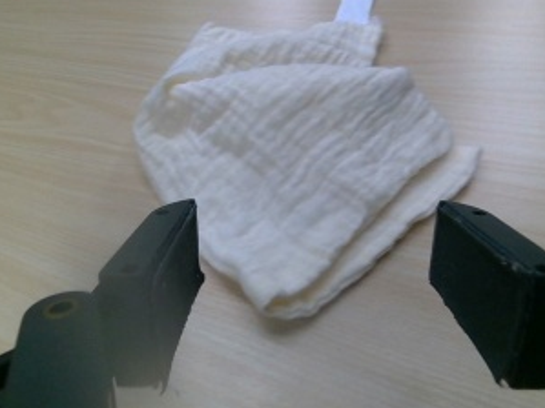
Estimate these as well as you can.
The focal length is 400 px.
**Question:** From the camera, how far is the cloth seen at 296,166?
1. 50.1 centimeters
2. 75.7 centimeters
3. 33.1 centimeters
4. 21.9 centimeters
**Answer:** 4

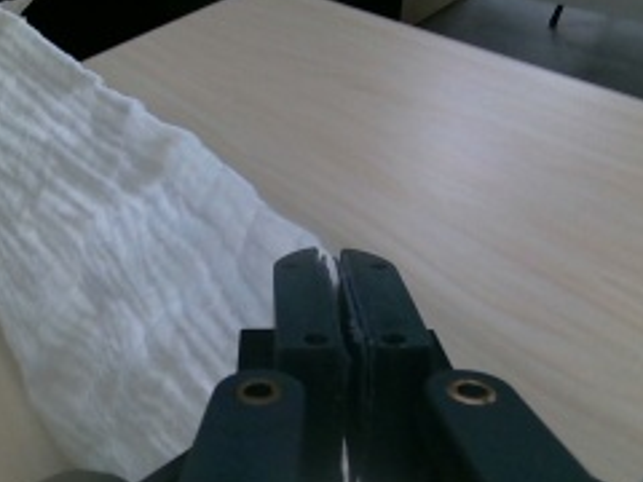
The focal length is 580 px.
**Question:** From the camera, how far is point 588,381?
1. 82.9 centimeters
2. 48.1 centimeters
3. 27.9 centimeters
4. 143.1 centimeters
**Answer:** 3

